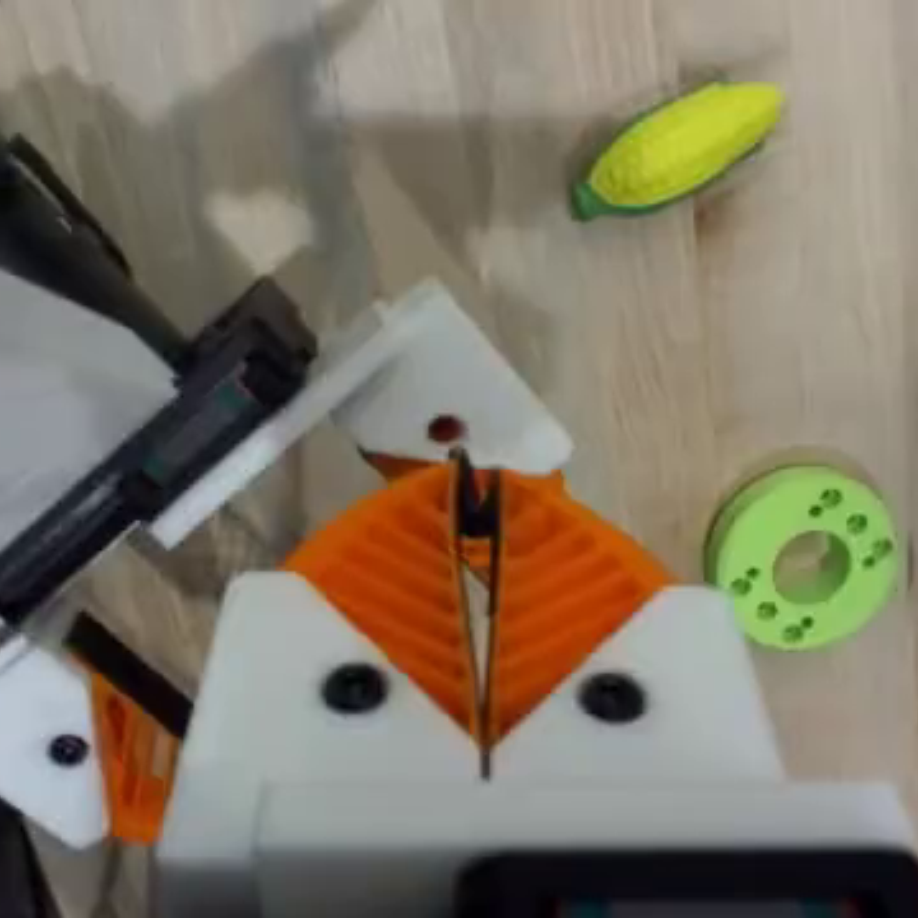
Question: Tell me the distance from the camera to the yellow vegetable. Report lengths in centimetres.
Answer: approx. 36.0 centimeters

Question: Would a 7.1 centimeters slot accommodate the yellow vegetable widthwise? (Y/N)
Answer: Y

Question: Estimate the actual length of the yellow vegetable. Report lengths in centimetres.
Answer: approx. 9.0 centimeters

